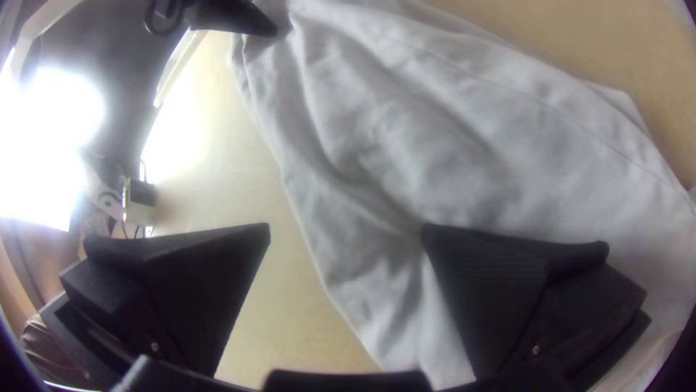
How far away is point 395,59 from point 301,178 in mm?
86

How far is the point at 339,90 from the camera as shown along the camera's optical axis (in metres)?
0.14

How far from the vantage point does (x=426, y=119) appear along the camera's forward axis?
0.383ft

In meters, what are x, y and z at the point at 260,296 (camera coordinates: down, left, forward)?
(0.103, 0.069, 0.169)

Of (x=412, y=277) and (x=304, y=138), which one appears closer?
(x=412, y=277)

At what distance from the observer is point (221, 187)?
0.23 meters

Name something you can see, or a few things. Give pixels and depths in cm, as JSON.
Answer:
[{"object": "t-shirt", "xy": [406, 146], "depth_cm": 11.5}]

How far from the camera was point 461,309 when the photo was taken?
69 millimetres

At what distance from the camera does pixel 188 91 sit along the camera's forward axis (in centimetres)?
37.8

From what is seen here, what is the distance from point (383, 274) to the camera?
107 millimetres

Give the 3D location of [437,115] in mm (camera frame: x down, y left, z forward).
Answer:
(-25, -44, 116)

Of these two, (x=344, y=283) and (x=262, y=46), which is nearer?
(x=344, y=283)

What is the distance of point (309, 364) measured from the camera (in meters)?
0.13

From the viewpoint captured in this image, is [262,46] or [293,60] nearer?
[293,60]

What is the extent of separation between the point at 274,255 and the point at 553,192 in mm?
181

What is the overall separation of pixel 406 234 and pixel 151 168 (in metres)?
0.55

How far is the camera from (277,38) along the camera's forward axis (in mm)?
209

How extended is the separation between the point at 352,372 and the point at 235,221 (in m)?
0.16
